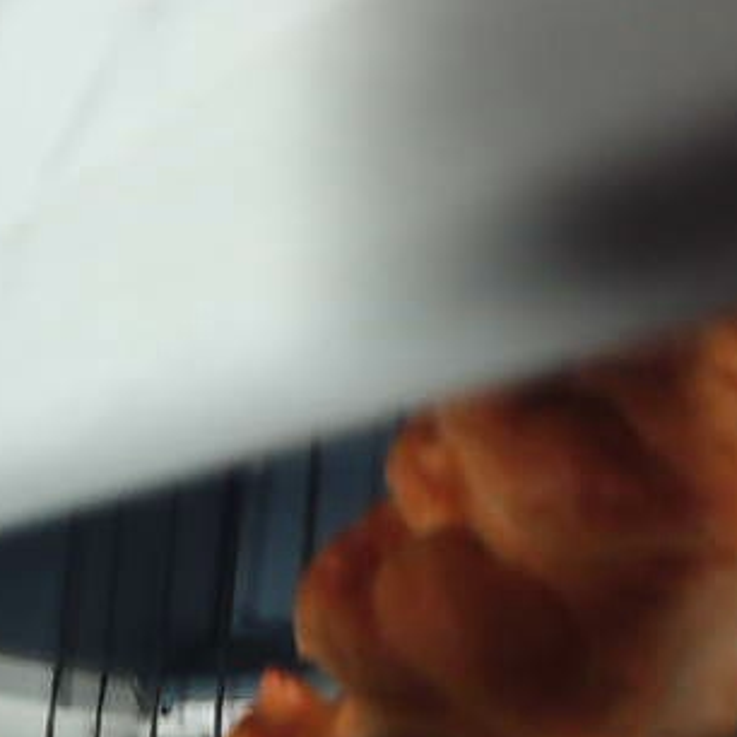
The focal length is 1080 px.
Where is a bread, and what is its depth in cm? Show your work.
Position in the image: (596, 550)
Opposite edges: (381, 505), (730, 733)
Apparent span = √((730 - 381)² + (733 - 505)²) = 417 px
Physical span ≈ 5.2 cm
Distance = focal length · physical span / apparent span = 1080 · 5.2 / 417 = 13.5 cm
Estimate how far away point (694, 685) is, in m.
0.128
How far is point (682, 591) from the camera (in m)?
0.123
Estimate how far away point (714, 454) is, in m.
0.120
